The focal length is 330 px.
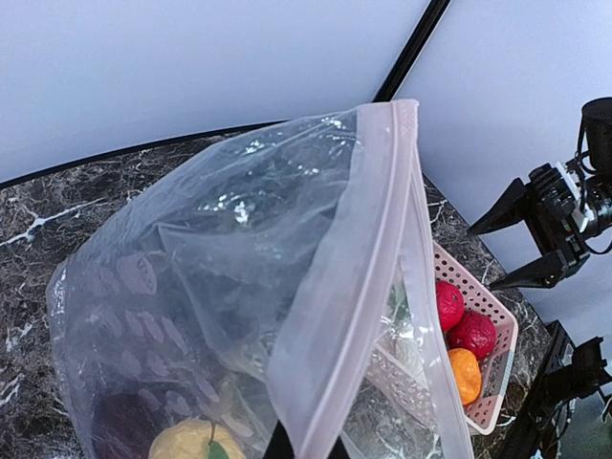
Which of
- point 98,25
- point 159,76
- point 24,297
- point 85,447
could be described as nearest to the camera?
point 85,447

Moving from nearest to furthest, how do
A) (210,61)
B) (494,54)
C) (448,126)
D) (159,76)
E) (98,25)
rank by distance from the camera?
(98,25)
(159,76)
(210,61)
(494,54)
(448,126)

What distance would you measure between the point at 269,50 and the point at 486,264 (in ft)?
1.974

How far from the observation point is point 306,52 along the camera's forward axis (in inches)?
22.16

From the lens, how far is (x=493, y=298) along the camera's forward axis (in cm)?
42.8

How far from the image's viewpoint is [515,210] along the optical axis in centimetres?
28.0

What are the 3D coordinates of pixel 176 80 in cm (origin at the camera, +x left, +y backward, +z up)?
(19.1, -45.7, 23.7)

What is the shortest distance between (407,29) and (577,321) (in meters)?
0.813

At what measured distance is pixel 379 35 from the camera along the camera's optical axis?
2.062 ft

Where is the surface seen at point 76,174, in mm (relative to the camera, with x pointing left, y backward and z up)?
(329, -406, 84)

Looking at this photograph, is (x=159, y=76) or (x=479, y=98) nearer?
(x=159, y=76)

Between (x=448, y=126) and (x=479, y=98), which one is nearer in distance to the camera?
(x=479, y=98)

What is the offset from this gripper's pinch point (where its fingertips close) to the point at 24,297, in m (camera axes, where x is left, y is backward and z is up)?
(0.320, -0.191, -0.024)

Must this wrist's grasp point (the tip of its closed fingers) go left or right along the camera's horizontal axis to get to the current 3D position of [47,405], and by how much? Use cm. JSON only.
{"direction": "left", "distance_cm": 25.8}

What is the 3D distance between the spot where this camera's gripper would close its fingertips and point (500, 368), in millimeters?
411

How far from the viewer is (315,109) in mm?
716

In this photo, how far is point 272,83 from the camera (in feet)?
1.909

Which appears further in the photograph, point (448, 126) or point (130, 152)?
point (448, 126)

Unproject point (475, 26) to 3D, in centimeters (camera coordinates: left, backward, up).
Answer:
(-40.6, -57.1, 46.6)

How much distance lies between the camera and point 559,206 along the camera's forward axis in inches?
7.40

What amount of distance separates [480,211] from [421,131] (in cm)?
25.3

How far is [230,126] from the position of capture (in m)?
0.606

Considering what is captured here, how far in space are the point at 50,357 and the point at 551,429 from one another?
78.5 cm

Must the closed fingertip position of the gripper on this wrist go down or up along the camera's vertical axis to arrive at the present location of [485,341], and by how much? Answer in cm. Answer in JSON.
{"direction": "down", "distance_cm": 10.4}

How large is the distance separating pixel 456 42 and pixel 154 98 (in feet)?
2.186

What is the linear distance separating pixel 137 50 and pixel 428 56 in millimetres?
662

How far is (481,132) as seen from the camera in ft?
2.139
